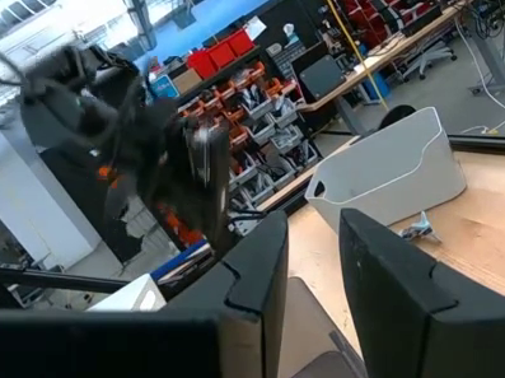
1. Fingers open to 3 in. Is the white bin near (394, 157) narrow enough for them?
No.
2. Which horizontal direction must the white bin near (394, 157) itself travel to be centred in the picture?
Left.
